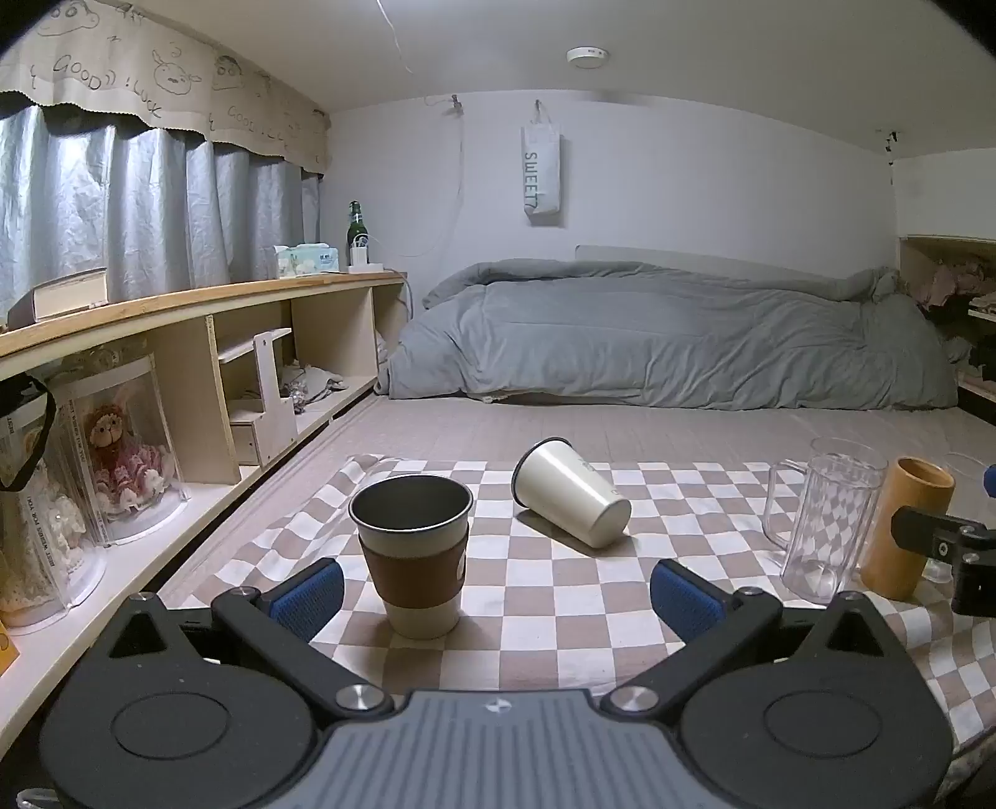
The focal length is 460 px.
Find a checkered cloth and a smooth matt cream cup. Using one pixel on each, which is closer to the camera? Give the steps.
Checkered cloth: pixel (554, 613), depth ≈ 34.6 cm
Smooth matt cream cup: pixel (554, 481), depth ≈ 44.3 cm
Depths: 34.6 < 44.3
Closer to the camera: checkered cloth
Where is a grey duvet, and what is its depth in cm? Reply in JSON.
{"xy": [630, 332], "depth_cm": 114.7}
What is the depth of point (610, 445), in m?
0.898
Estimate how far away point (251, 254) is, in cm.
109.5
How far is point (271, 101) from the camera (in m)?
0.920
